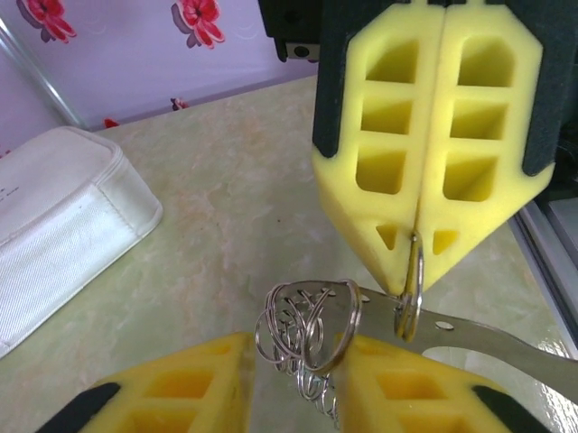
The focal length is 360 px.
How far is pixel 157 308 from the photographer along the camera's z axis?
1.068ft

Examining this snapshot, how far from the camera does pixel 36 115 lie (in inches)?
27.39

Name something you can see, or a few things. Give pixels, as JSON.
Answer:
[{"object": "flat silver blade", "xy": [488, 341]}]

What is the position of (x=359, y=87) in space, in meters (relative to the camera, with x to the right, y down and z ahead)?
(0.016, -0.028, 0.078)

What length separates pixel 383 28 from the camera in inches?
3.00

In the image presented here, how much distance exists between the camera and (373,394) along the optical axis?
62mm

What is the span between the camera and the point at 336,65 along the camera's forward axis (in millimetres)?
79

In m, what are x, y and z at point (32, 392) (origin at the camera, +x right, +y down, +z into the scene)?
(-0.218, 0.150, 0.298)

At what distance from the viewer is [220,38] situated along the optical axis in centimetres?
62.8

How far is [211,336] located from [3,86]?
2.204ft

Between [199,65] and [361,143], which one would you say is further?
[199,65]

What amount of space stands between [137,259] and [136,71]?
1.525ft

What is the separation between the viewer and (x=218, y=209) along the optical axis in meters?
0.407

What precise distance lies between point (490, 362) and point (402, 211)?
0.189 meters

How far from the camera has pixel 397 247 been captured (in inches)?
3.17

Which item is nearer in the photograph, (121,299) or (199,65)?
(121,299)

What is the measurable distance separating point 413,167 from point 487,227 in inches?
0.82
